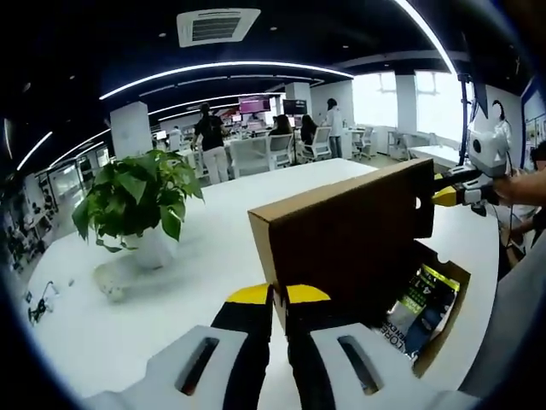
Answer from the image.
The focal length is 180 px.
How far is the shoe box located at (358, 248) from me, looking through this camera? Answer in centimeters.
17.0
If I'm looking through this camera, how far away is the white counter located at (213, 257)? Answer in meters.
0.427
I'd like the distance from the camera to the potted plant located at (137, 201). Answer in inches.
9.1
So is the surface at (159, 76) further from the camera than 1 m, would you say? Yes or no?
yes
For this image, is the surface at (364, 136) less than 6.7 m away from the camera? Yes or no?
yes
